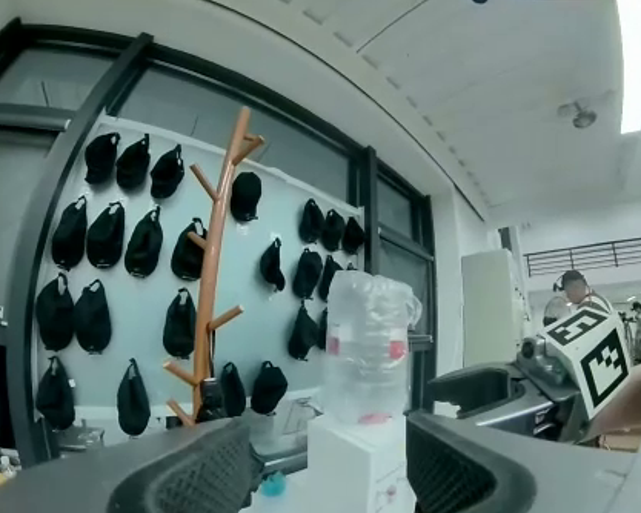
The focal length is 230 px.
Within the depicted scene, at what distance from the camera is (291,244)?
1.287 meters

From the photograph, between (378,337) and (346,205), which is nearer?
(378,337)

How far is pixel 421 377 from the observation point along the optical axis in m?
1.803

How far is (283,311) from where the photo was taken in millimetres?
1160

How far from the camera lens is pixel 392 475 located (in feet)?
1.516

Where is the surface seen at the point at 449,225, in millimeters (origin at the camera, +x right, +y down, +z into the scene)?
(1261, -349, 2129)

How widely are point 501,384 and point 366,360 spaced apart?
1.459 feet

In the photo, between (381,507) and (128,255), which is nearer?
(381,507)

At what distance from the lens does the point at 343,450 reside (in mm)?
505

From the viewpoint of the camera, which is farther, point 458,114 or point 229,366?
point 458,114

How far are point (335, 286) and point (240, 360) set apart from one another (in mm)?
597

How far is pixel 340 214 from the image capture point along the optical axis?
156.5cm

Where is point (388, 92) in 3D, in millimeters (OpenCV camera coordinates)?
(474, -1240, 1574)

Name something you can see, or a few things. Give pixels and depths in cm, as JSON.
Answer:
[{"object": "stand", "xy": [212, 280], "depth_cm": 46.1}]

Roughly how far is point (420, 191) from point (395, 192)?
32.3 centimetres

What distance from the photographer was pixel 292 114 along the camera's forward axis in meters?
1.537

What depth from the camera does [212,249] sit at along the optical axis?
479mm

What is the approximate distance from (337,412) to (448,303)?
66.37 inches
